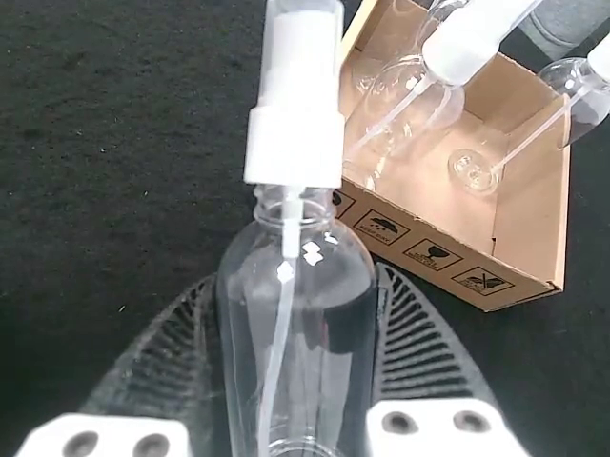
Prompt: Between the spot at (603, 148) and the spot at (196, 387), which is further from where the shot was taken? Answer in a sentence.
Response: The farther one is the spot at (603, 148).

Prompt: What's the depth of the spot at (422, 16) in this frame? No need to be exact. Answer in a sentence.
Response: That's 294 mm.

Prompt: Need depth of the spot at (248, 105) from the camera. No need to be exact. Tell me briefly.
Response: Estimated at 271 mm.

Prompt: In this picture, how far from the camera is the spot at (485, 152)? No need to be exact. Tell me briefly.
Response: About 315 mm.

Prompt: Range to the spot at (468, 408)? No need to be exact. Tell me briefly.
Response: 79 mm, roughly.

Prompt: Depth reading at the spot at (577, 206)? No need to be exact. Answer in a sentence.
Response: It's about 321 mm away.

Prompt: what's the real distance the spot at (603, 148) to the spot at (196, 387)
No need to be exact. Tell me briefly.
Response: Roughly 401 mm in a straight line.

Prompt: Length of the straight line joining the spot at (422, 16) and the spot at (577, 206)? No need to be exact. Tell me briefly.
Response: 178 mm

